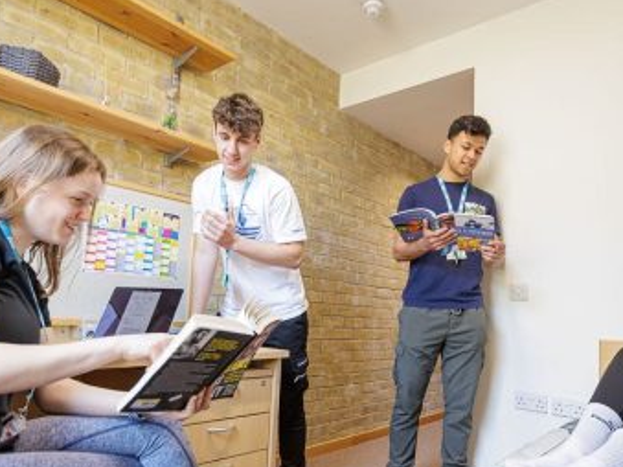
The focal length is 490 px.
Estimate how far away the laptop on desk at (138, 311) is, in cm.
145.9
